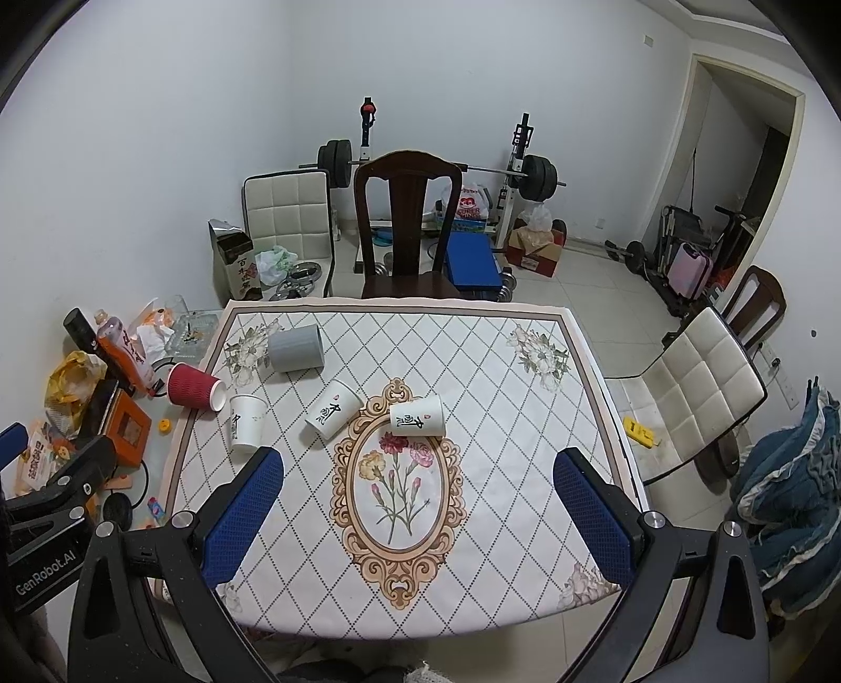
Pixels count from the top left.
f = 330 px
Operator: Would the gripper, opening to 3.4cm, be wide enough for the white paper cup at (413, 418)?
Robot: no
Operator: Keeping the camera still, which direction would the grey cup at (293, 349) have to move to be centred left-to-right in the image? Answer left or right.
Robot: right
